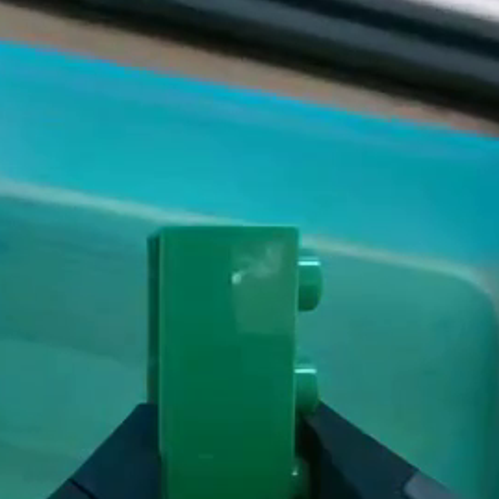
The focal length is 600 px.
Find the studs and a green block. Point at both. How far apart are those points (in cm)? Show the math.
Studs: pixel (308, 281), depth: about 8.9 cm
Green block: pixel (225, 340), depth: about 8.4 cm
Offset in the image plane: about 1.5 cm
Depth offset = 8.9 - 8.4 = 0.5 cm
Total distance = sqrt(offset in the image plane^2 + depth offset^2) = sqrt(1.5^2 + 0.5^2) = 1.6 cm
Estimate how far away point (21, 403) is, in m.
0.169
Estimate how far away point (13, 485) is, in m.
0.167
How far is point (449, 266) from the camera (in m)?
0.182
